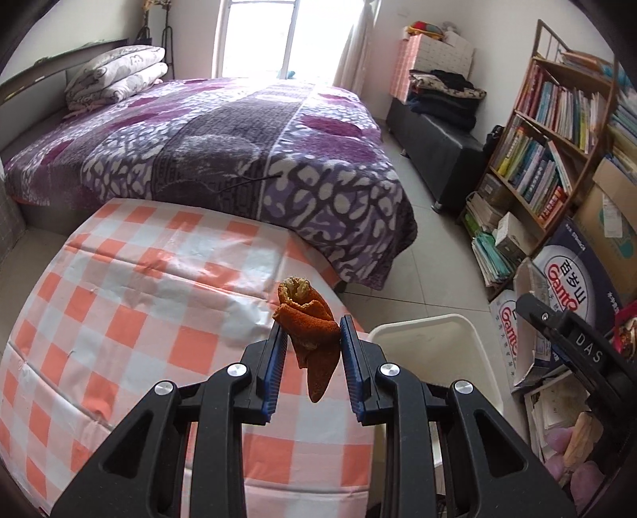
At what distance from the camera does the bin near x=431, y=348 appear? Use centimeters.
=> 42.7
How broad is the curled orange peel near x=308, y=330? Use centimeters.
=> 2.3
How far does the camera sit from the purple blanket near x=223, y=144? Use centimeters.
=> 45.4
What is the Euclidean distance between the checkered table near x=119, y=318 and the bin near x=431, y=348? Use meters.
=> 0.545
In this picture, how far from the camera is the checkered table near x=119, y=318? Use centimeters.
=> 26.1
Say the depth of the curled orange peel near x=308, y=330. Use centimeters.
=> 10.3
